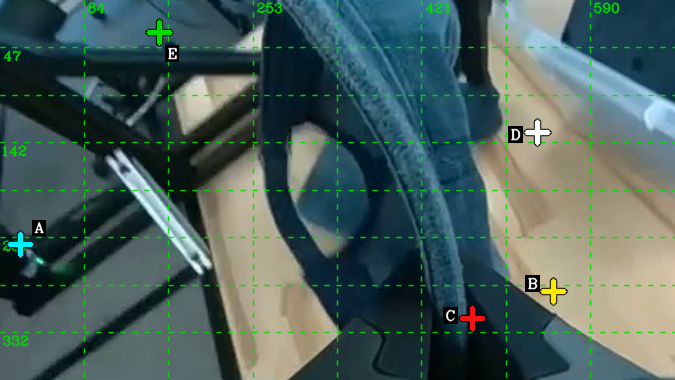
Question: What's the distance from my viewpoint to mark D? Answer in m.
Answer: About 0.441 metres.

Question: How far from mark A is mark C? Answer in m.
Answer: About 0.730 metres.

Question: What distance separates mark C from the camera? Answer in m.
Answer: About 0.082 metres.

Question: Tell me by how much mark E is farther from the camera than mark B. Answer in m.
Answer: About 2.176 metres.

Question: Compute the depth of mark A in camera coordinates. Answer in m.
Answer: About 0.686 metres.

